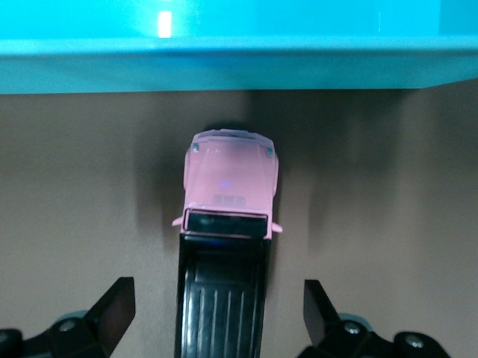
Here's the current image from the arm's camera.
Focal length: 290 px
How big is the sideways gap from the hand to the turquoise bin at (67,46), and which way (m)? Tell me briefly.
It's 0.040m left.

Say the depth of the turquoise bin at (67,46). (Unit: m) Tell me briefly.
0.084m or so.

